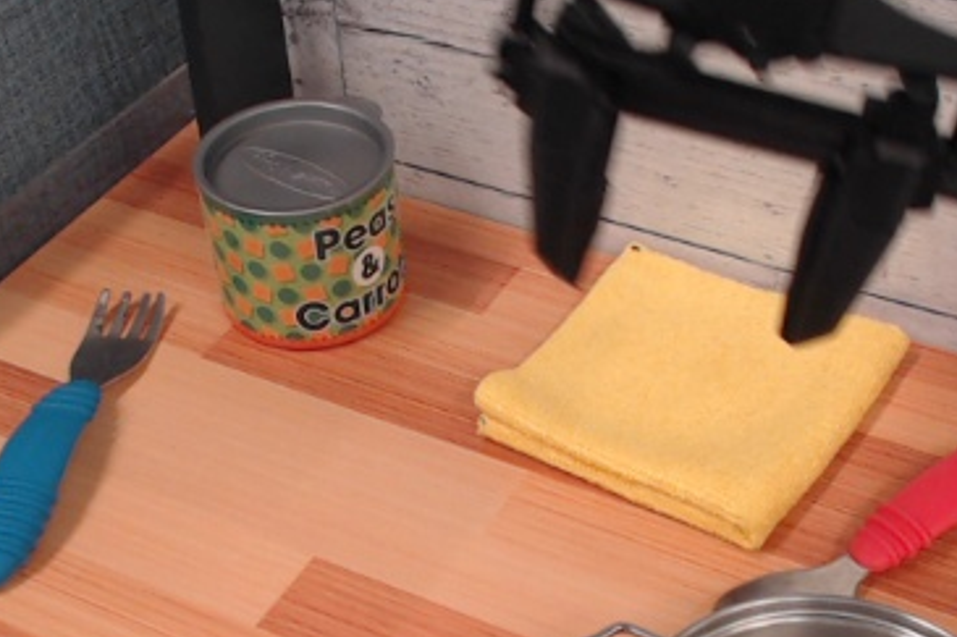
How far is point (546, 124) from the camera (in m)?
0.33
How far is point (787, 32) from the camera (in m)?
0.31
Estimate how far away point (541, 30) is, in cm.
33.0
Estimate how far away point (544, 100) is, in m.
0.33
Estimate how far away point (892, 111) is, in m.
0.32
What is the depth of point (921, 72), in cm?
31.0
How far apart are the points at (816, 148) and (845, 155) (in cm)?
0.8
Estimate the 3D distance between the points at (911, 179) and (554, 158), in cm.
7.3
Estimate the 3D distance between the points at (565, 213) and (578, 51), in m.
0.04
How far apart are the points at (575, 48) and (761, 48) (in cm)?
3.9
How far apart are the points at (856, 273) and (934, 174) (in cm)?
2.5
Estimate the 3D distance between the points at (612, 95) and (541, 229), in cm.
3.6
